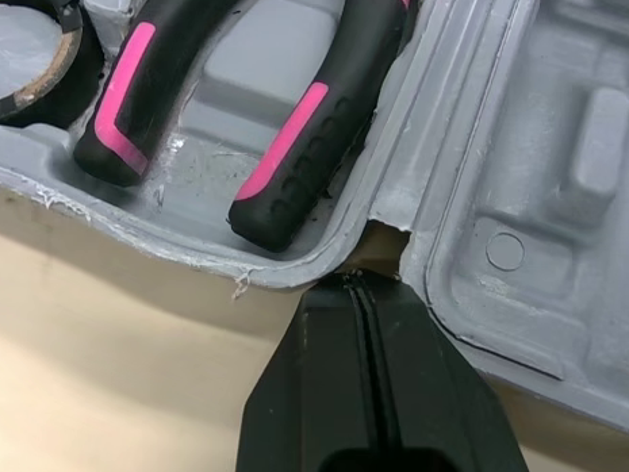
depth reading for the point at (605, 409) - 8.1 cm
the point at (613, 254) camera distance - 10.2 cm
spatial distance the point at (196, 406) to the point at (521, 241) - 7.0 cm
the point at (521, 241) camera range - 10.3 cm
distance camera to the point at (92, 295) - 10.7 cm
